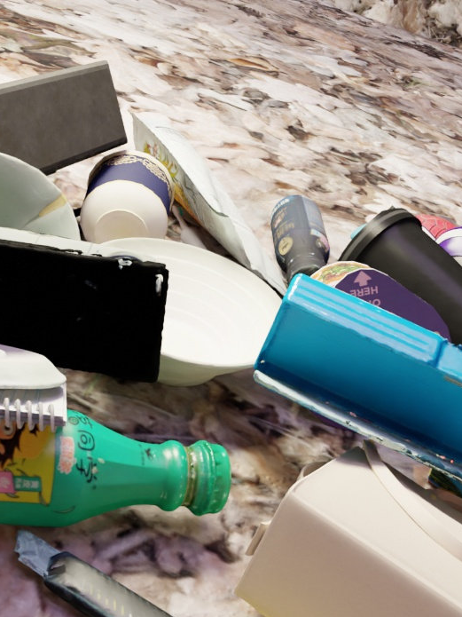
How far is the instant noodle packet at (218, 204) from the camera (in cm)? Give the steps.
Edge pixels: (136, 114), (280, 294)
Real size ≈ 23.5 cm
Apparent size = √((280 − 136)² + (294 − 114)²) = 231 px
Focal length ≈ 810 px
Depth = focal length × real size / apparent size = 810 × 23.5 / 231 = 82.4 cm
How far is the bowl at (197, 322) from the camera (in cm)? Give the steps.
Edge pixels: (101, 245), (253, 364)
Real size ≈ 15.3 cm
Apparent size = √((253 − 101)² + (364 − 245)²) = 193 px
Depth = focal length × real size / apparent size = 810 × 15.3 / 193 = 64.2 cm
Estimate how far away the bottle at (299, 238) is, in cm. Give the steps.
Edge pixels: (287, 195), (309, 274)
Real size ≈ 8.5 cm
Apparent size = √((309 − 287)² + (274 − 195)²) = 82 px
Depth = focal length × real size / apparent size = 810 × 8.5 / 82 = 84.0 cm
